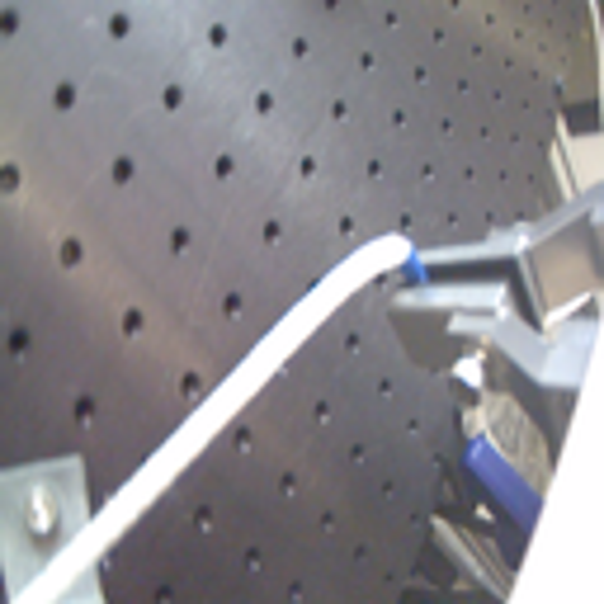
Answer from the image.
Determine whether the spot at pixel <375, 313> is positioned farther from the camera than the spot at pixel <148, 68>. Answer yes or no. Yes.
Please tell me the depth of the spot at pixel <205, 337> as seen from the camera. Roughly 159 millimetres.
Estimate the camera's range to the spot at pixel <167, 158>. Roughly 149 millimetres.
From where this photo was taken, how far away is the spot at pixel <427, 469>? Roughly 227 millimetres.
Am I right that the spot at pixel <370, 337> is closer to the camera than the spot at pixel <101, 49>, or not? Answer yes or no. No.
